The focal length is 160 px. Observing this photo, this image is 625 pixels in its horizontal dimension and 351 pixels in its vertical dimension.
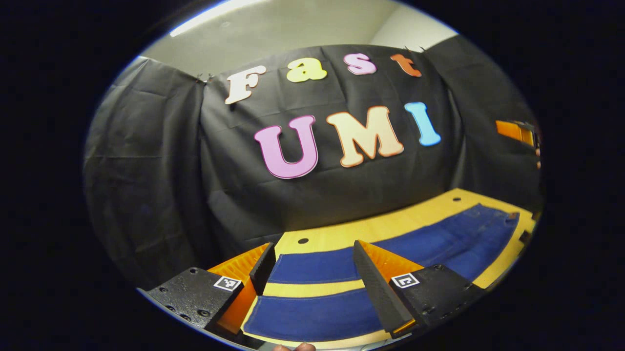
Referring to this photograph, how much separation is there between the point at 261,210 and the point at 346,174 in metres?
0.478

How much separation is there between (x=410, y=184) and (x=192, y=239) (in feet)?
3.728

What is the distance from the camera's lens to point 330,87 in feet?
2.244

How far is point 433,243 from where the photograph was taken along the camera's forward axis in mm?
323

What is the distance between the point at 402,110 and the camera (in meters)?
0.668

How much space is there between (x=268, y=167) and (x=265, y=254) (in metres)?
0.633

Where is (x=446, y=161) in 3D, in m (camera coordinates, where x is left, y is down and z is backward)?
(-0.776, -0.117, -0.653)

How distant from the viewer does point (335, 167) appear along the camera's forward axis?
2.276ft

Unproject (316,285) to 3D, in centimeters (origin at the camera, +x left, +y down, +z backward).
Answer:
(-1.2, 33.2, -33.3)

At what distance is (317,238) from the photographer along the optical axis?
2.154 ft

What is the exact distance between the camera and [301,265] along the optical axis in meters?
0.453

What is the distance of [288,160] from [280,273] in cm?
53.5

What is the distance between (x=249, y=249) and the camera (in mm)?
799

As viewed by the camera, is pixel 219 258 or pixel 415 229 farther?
pixel 219 258

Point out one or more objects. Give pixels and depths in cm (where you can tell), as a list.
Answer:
- jeans [439,243]
- worktop [390,222]: 60.6 cm

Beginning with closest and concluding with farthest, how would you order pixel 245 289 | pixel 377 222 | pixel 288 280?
pixel 245 289 → pixel 288 280 → pixel 377 222

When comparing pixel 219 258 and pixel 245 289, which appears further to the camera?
pixel 219 258

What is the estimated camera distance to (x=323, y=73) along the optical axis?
2.265ft
